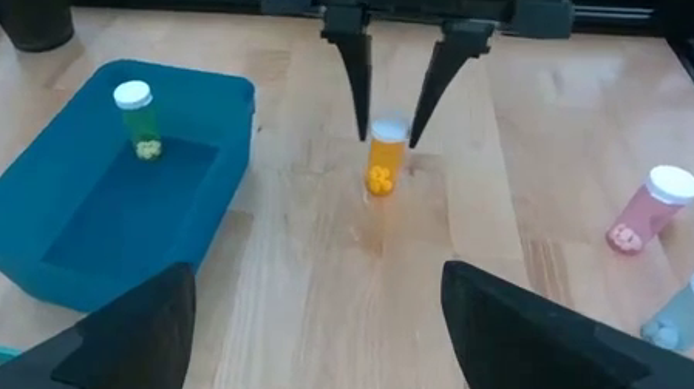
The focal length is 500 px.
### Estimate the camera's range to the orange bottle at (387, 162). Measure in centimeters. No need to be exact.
approximately 35 cm

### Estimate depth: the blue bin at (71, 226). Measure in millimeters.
approximately 362 mm

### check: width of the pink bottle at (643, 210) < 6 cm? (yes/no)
yes

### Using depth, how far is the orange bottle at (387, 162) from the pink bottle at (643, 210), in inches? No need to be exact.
approximately 6 in

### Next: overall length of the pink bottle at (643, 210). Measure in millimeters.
approximately 66 mm

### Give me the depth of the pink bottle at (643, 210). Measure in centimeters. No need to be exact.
approximately 31 cm

